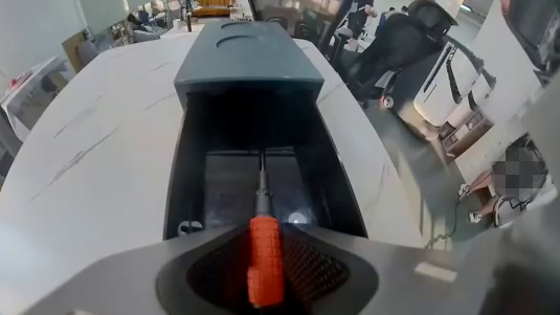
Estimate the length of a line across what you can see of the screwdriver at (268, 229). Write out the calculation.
Physical size: about 2.0 cm
Edge pixels: (249, 231), (280, 229)
Apparent size = sqrt((280 - 249)^2 + (231 - 229)^2) = 31 px
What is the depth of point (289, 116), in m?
0.172
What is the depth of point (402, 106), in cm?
133.4
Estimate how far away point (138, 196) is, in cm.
13.6
